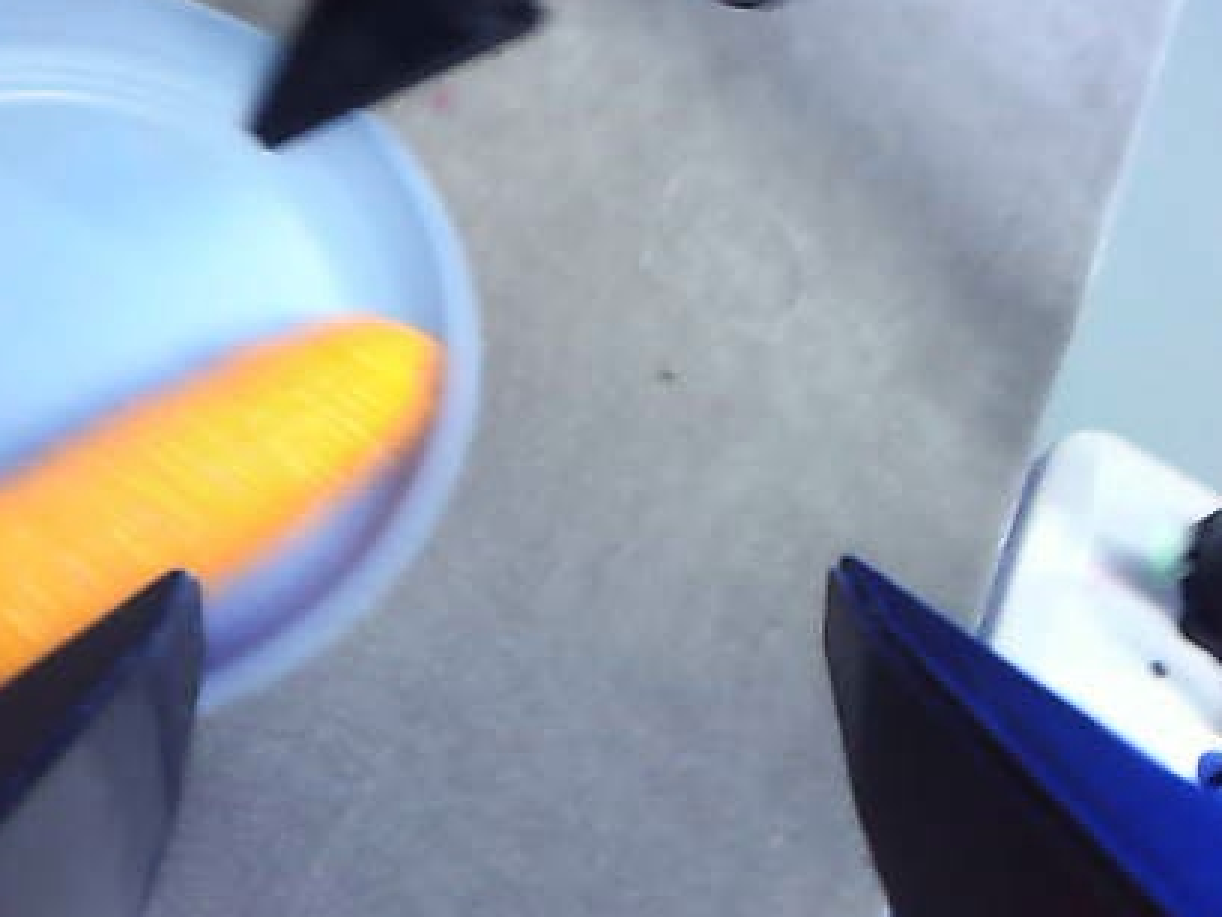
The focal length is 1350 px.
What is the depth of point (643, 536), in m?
0.44
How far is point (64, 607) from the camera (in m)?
0.32
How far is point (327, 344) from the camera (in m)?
0.39
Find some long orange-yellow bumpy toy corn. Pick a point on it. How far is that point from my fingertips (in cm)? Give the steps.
Where the fingertips would meet: pixel (529, 602), depth ≈ 12.3 cm
Long orange-yellow bumpy toy corn: pixel (201, 476), depth ≈ 34.7 cm
Forward = object depth − fingertip depth = 34.7 − 12.3 = 22.4 cm
Right of the fingertips ≈ -8.2 cm
Down from the fingertips ≈ 2.2 cm
Total distance = √(forward² + right² + down²) = √(22.4² + (-8.2)² + 2.2²) = 24.0 cm
